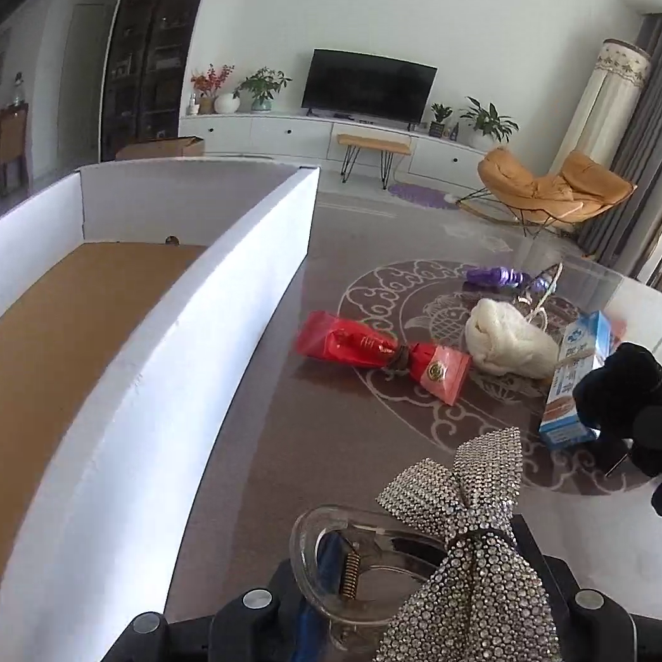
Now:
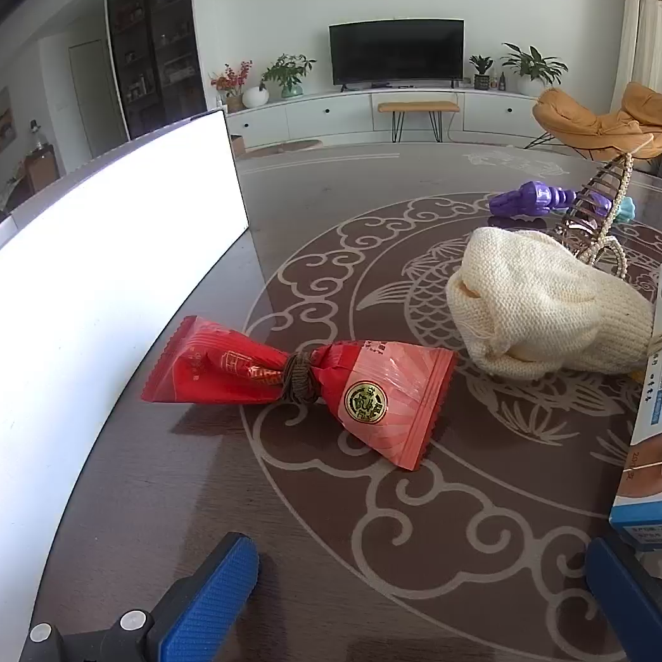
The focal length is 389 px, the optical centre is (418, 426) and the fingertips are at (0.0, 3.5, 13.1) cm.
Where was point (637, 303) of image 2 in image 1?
[551, 344]
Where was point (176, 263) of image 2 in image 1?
[285, 270]
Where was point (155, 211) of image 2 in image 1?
[289, 232]
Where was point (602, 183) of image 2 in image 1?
[547, 273]
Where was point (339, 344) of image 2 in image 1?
[423, 342]
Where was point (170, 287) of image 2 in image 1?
[279, 284]
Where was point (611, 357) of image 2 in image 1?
[536, 369]
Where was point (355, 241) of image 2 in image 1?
[388, 284]
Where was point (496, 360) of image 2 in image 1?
[487, 363]
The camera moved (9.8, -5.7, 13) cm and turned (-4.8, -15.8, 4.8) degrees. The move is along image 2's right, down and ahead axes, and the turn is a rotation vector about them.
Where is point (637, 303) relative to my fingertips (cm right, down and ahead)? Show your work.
Same point in image 1: (551, 344)
Lens distortion: too large to triangulate
Depth by eye ≈ 13.6 cm
Right of the camera ≈ 9.0 cm
Down from the camera ≈ -5.0 cm
Offset = (right, down, depth) - fingertips = (9.0, -5.0, 13.6) - (0.0, 3.5, 13.1) = (9.0, -8.5, 0.5) cm
Would closing now pinch that exact spot? no
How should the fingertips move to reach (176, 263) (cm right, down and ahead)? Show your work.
Same point in image 1: (285, 270)
Lens distortion: too large to triangulate
Depth by eye ≈ 17.7 cm
Right of the camera ≈ -13.9 cm
Down from the camera ≈ -9.3 cm
Offset = (right, down, depth) - fingertips = (-13.9, -9.3, 17.7) - (0.0, 3.5, 13.1) = (-13.9, -12.8, 4.6) cm
Would closing now pinch that exact spot? no
